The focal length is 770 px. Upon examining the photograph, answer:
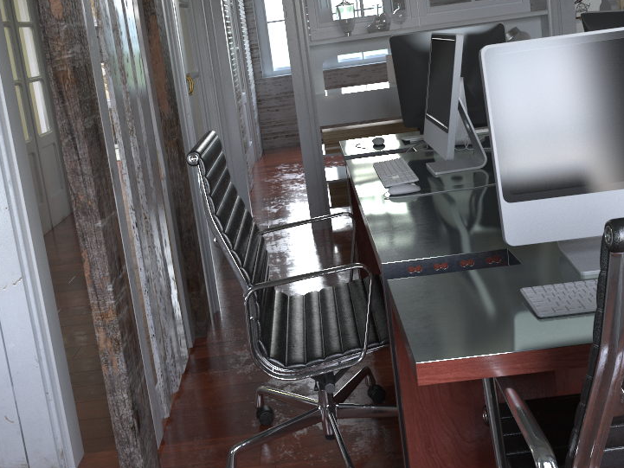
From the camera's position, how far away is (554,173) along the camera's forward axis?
5.21 feet

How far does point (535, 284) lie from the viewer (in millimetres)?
1587

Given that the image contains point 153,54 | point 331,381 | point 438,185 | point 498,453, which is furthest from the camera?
point 153,54

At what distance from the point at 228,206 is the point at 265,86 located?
6468mm

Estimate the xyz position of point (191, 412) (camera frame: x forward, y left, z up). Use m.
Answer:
(2.83, 0.43, -0.64)

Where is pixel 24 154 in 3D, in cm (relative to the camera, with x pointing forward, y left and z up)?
(234, 89, 25)

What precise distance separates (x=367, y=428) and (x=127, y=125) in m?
1.29

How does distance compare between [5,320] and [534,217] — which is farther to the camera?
[5,320]

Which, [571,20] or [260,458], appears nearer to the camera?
[260,458]

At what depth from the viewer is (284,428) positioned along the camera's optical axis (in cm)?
234

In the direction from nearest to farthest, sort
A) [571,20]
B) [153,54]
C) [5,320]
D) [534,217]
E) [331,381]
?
[534,217] → [331,381] → [5,320] → [153,54] → [571,20]

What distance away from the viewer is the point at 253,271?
212cm

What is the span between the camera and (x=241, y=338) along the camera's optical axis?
3425mm

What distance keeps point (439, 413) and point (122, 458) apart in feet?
3.13

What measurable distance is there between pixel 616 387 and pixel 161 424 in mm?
1882

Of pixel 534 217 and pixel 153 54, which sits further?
pixel 153 54

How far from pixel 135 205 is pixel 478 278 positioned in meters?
1.35

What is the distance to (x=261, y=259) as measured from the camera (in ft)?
7.58

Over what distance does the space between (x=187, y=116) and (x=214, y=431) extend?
1.51 meters

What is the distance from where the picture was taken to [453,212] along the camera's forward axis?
7.20ft

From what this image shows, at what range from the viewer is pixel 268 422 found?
2.67 meters

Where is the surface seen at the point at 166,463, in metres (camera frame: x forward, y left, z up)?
(2.52, 0.47, -0.73)

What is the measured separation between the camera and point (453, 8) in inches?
196
